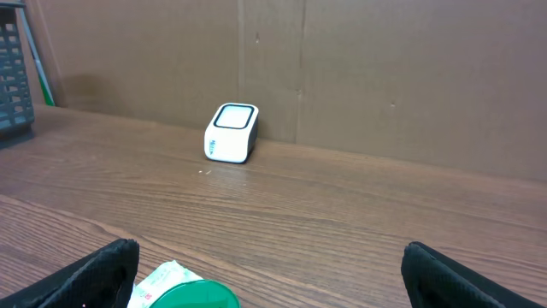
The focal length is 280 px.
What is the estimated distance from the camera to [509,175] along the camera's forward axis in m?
0.542

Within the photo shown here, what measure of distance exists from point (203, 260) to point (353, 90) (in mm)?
436

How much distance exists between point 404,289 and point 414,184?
251mm

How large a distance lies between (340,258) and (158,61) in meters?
0.641

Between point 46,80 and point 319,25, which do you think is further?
point 46,80

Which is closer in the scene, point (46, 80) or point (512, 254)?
point (512, 254)

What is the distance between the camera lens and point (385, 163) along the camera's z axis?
0.580 metres

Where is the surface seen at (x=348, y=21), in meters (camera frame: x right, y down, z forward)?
(0.148, -0.252, 0.530)

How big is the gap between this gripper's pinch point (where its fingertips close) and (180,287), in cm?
14.2

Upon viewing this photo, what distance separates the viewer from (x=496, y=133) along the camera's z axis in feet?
1.712

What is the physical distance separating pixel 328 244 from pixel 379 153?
0.319 meters

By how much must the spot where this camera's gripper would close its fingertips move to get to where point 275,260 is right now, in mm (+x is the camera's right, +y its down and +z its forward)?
(5, 96, 242)

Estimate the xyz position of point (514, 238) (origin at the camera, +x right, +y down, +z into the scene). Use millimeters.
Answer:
(341, 120, 385)

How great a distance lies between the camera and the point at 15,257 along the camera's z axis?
1.078 feet

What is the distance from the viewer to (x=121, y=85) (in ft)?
2.581

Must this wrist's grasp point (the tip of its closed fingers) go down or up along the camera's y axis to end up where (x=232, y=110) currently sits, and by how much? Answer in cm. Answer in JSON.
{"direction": "up", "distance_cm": 12.5}

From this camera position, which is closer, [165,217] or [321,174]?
[165,217]

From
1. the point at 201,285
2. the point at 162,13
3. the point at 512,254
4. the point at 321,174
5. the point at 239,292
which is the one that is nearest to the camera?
the point at 201,285

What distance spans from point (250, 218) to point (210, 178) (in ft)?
0.457

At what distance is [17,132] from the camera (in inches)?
24.03

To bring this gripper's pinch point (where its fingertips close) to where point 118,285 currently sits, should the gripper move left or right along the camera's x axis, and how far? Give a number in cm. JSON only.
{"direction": "left", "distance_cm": 4.7}

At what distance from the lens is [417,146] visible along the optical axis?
0.578 metres

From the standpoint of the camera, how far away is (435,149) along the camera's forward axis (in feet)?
1.867

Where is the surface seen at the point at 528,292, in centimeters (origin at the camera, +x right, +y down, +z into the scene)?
(28.5, 15.5, 30.6)

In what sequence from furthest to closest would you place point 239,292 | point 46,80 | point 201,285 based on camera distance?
1. point 46,80
2. point 239,292
3. point 201,285

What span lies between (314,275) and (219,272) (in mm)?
109

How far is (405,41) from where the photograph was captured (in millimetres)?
512
